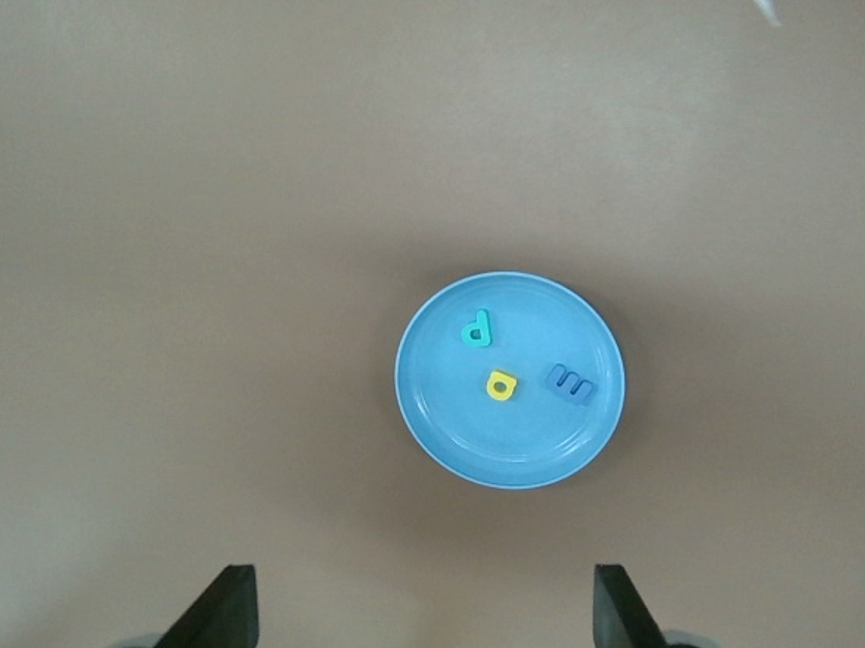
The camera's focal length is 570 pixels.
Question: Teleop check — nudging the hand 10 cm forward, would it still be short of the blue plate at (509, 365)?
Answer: yes

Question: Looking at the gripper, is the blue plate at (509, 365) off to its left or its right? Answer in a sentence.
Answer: To line up with the blue plate at (509, 365), the gripper must shift right.

